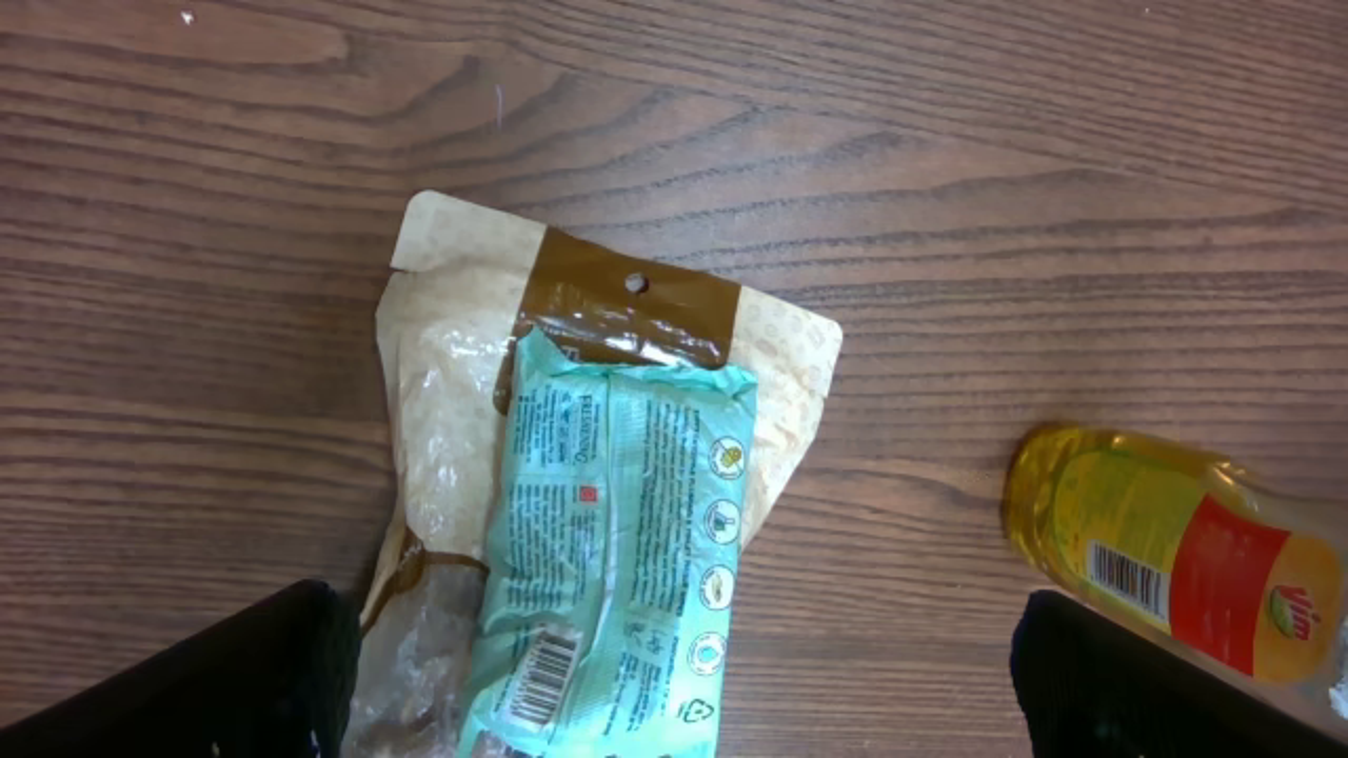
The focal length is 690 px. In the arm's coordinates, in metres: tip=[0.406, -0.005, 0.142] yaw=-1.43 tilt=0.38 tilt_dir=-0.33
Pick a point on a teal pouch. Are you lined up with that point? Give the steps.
Teal pouch: at (628, 434)
Spot straight below the gripper: (607, 452)
Error right in the image ≈ 0.006 m
Error up in the image ≈ 0.004 m
Image right, in the arm's axes = (cos(yaw), sin(yaw)) = (cos(-1.43), sin(-1.43)) = (0.140, -0.990)
Image up, in the arm's axes = (-sin(yaw), cos(yaw)) = (0.990, 0.140)
Move = error right × image right + error up × image up = 0.006 × (0.140, -0.990) + 0.004 × (0.990, 0.140) = (0.005, -0.005) m
Target = tip + move = (0.406, -0.005) + (0.005, -0.005) = (0.411, -0.010) m
Length of the move = √(0.005² + (-0.005)²) = 0.007 m
Lined up (within 0.02 m)? 0.007 < 0.02, so yes
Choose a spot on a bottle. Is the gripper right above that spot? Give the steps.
Bottle: at (1201, 556)
Spot straight below the gripper: (607, 452)
Error right in the image ≈ 0.170 m
Error up in the image ≈ -0.029 m
Image right, in the arm's axes = (cos(yaw), sin(yaw)) = (cos(-1.43), sin(-1.43)) = (0.140, -0.990)
Image up, in the arm's axes = (-sin(yaw), cos(yaw)) = (0.990, 0.140)
Move = error right × image right + error up × image up = 0.170 × (0.140, -0.990) + (-0.029) × (0.990, 0.140) = (-0.005, -0.172) m
Target = tip + move = (0.406, -0.005) + (-0.005, -0.172) = (0.401, -0.177) m
Length of the move = √((-0.005)² + (-0.172)²) = 0.172 m
Lined up (within 0.02 m)? 0.172 ≥ 0.02, so no
